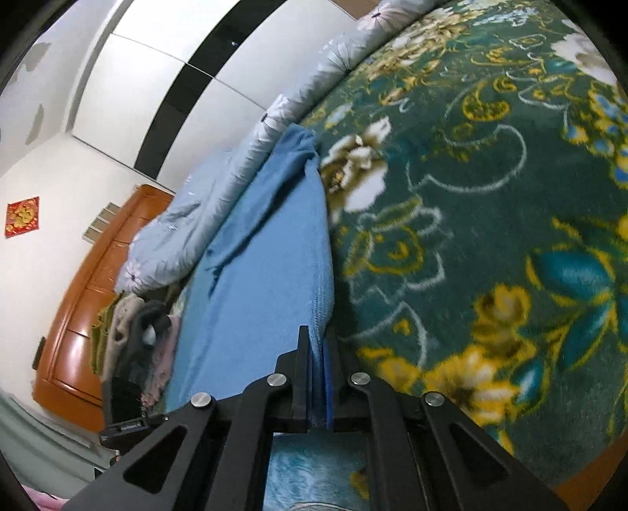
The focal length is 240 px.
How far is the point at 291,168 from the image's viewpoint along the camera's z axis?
313mm

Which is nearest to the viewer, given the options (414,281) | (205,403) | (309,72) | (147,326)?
(205,403)

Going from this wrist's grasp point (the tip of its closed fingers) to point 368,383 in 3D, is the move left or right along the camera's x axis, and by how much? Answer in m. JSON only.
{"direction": "right", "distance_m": 0.018}

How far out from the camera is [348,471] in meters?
0.100

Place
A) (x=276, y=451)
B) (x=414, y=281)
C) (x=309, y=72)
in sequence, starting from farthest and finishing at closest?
(x=309, y=72) → (x=276, y=451) → (x=414, y=281)

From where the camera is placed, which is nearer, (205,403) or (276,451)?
(205,403)

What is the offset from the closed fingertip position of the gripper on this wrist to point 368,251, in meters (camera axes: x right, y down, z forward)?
(0.036, -0.049, 0.029)

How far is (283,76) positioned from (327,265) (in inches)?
71.94

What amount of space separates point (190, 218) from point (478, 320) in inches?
44.66

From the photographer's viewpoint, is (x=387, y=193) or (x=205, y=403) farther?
(x=387, y=193)

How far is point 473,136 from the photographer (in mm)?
116

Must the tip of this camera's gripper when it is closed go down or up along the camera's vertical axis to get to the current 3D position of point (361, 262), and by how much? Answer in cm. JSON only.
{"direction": "up", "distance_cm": 4.2}

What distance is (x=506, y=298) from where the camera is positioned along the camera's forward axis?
7.9 centimetres

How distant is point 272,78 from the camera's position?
132.0 centimetres

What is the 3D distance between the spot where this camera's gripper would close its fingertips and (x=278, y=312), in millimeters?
85

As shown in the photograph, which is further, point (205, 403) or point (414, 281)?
point (414, 281)

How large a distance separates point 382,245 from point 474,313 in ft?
0.249

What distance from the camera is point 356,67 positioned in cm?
43.1

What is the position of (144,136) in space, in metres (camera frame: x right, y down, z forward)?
(-1.433, -1.139, 1.430)

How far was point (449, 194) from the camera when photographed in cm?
12.1

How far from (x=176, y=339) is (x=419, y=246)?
721mm

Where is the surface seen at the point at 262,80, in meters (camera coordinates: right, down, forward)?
(-0.371, -1.381, 1.321)

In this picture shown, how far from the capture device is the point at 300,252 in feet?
0.724

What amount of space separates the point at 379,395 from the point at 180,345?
2.154 feet

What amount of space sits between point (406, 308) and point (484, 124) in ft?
0.451

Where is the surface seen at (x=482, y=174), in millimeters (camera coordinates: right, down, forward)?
(98, -55, 106)

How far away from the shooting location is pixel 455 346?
0.299ft
